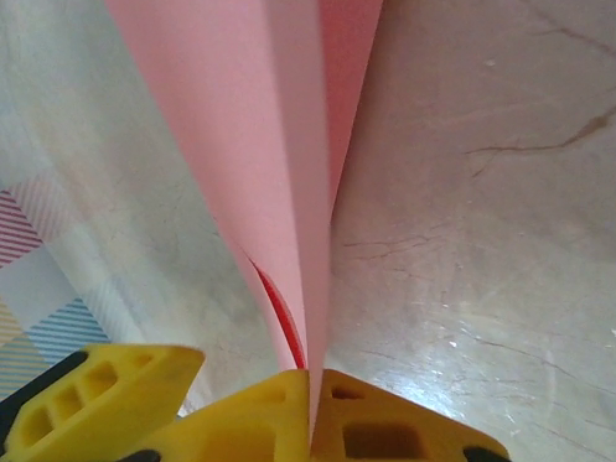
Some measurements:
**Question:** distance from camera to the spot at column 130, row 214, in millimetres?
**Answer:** Around 271 millimetres

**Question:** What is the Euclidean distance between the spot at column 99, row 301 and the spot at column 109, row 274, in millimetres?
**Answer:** Around 139 millimetres

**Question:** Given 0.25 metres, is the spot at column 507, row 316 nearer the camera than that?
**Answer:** Yes

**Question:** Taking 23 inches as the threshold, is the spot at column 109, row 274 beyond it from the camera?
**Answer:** No

